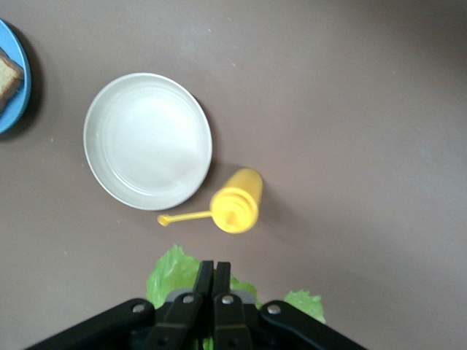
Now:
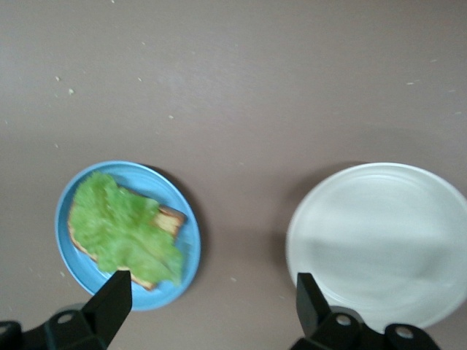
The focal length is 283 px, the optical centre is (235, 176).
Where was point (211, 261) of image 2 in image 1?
[40, 121]
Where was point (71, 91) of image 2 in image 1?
out of view
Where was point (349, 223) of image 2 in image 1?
[137, 122]
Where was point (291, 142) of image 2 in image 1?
[118, 48]
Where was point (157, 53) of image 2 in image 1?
out of view
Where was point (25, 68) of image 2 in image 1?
out of view
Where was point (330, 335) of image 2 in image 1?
on the gripper
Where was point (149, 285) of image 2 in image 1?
out of view
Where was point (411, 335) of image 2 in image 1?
on the gripper
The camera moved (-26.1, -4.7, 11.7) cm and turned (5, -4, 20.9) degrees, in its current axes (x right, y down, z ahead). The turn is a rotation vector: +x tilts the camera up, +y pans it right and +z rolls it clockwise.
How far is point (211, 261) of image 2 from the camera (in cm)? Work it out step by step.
Same point in image 1: (40, 121)
Lens distortion: small
Without the rotation = (40, 121) rotated by (-5, 4, -20.9) degrees = (66, 214)
Shift in x = 66 - 211 = -145 px
Pixels from centre = 66 - 235 = -169 px
Depth = (focal length × move right - pixels from centre × move ahead) / shift = (283 × (-26.1) - (-169) × 11.7) / (-145) = (-7386.3 - (-1977.3)) / (-145) = -5409 / (-145) = 37.3 cm
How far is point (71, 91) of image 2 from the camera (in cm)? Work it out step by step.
Same point in image 1: out of view, so can't triangulate
Depth ≈ 36.7 cm
